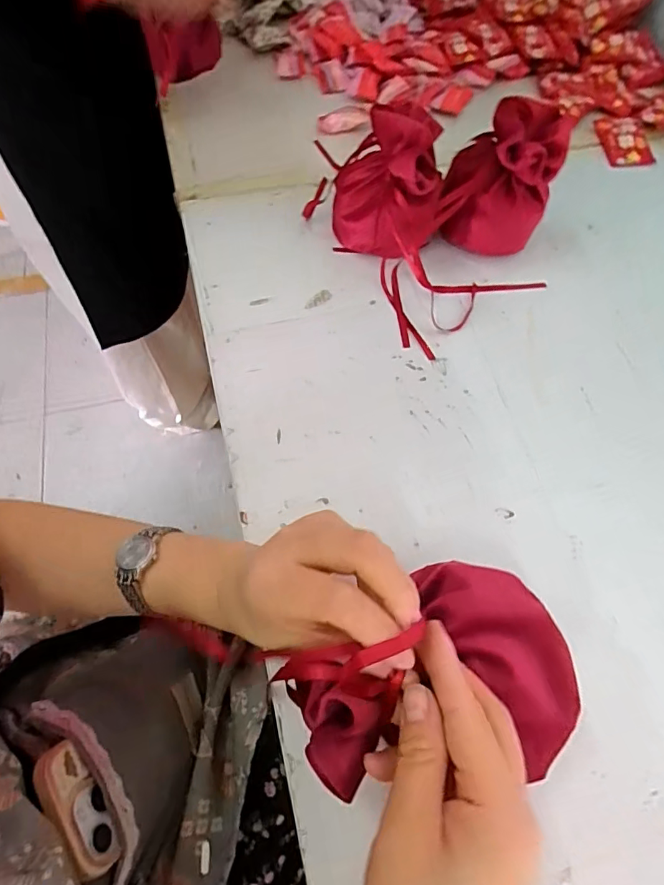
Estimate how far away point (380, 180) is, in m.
0.396
